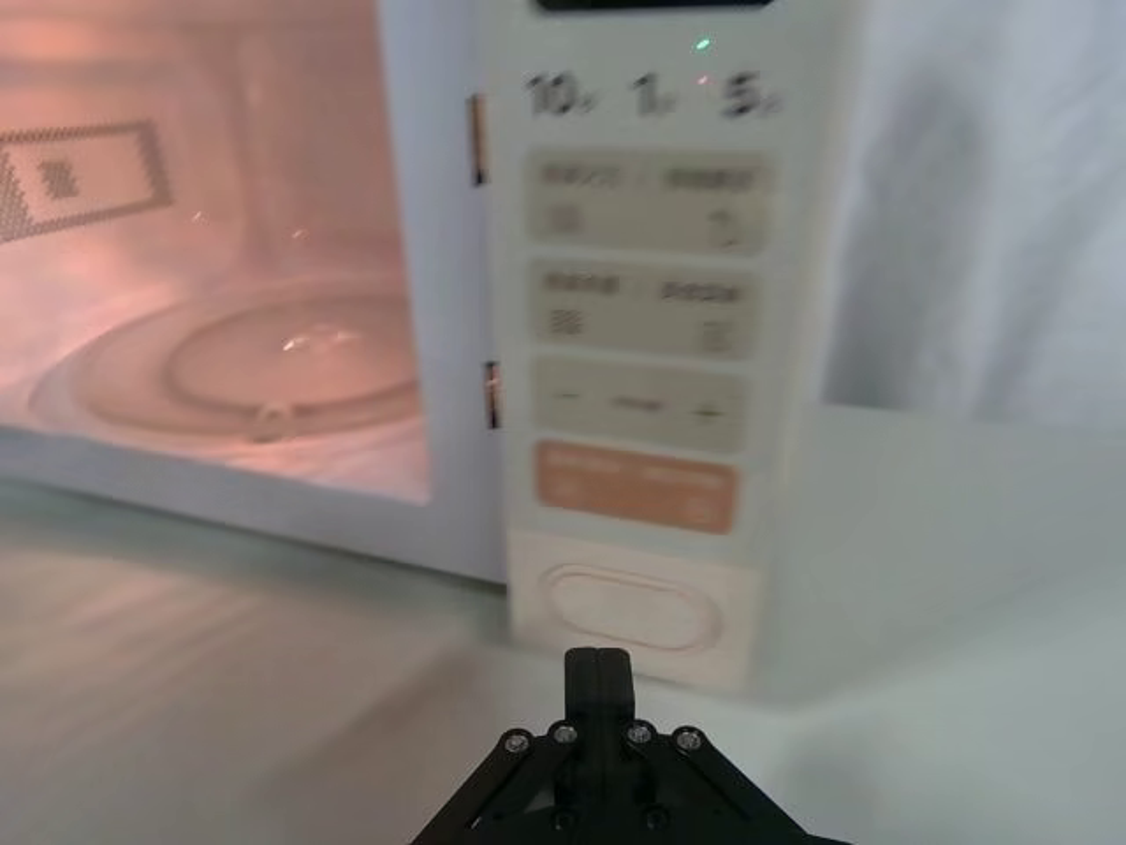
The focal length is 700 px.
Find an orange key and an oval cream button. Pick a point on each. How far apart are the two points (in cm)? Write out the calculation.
Orange key: pixel (632, 490), depth: about 19.8 cm
Oval cream button: pixel (632, 609), depth: about 21.9 cm
Difference across the image: about 4.0 cm
Depth difference = 21.9 - 19.8 = 2.1 cm
Straight-line distance = sqrt(difference across the image^2 + depth difference^2) = sqrt(4.0^2 + 2.1^2) = 4.5 cm
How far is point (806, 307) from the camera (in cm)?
16.3
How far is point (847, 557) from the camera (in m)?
0.307
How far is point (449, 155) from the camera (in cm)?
17.1
